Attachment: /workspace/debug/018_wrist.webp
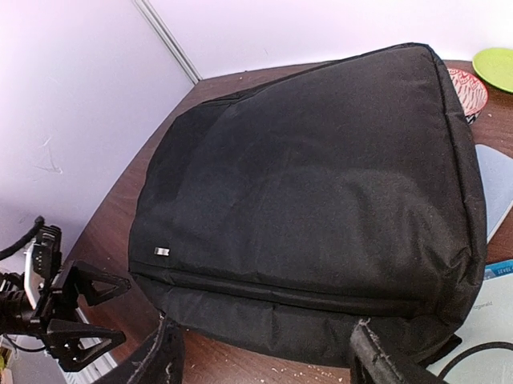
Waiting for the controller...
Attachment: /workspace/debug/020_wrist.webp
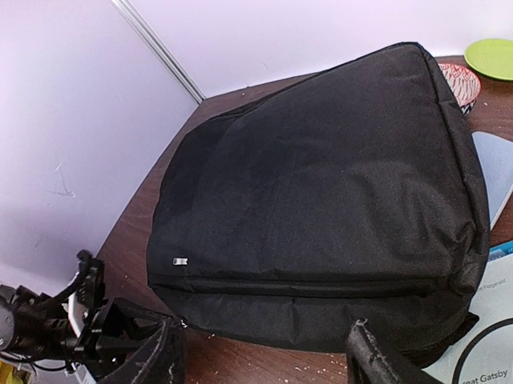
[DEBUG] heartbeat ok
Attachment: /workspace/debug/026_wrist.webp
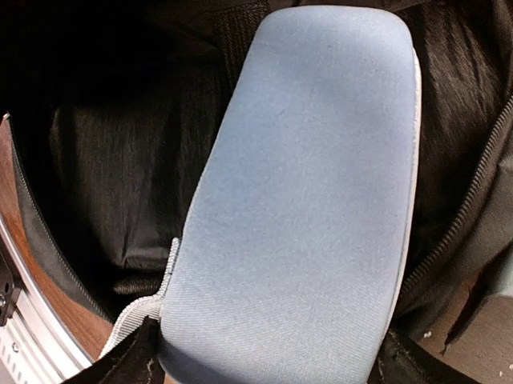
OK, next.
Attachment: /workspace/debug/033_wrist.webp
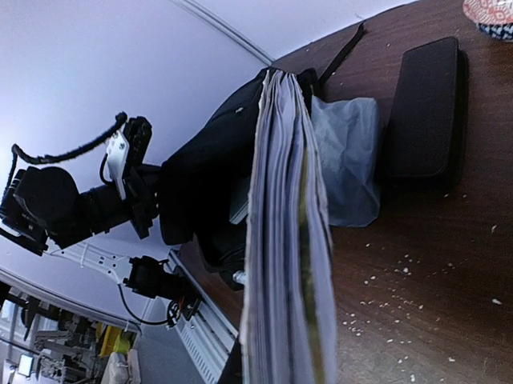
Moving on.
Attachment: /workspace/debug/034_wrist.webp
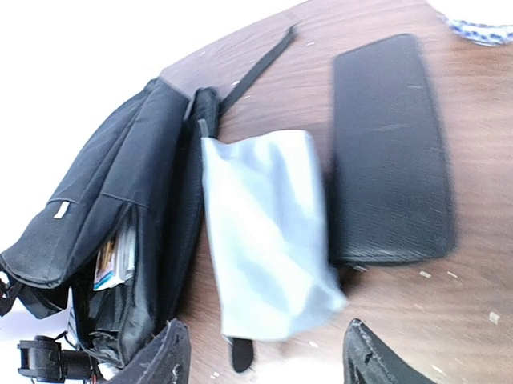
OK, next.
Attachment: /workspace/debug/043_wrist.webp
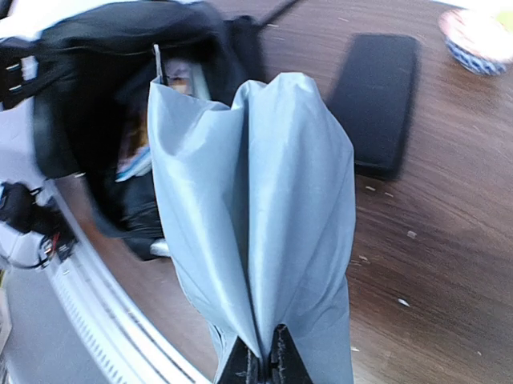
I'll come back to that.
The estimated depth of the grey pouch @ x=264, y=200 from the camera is 3.4 in.
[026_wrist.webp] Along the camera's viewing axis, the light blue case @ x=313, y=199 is 3.3 in out.
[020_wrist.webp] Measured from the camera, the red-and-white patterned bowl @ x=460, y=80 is 12.0 in away.
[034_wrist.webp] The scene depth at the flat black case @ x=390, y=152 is 7.6 in.
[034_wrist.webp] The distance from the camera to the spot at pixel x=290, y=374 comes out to 8.0 in.
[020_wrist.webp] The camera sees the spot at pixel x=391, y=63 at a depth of 9.2 in.
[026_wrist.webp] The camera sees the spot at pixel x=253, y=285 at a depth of 3.2 in.
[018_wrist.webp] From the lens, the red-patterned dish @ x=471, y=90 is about 11.2 in away.
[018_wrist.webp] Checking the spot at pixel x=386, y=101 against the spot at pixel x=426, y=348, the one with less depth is the spot at pixel x=426, y=348.
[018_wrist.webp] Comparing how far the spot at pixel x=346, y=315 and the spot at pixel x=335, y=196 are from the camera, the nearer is the spot at pixel x=346, y=315.
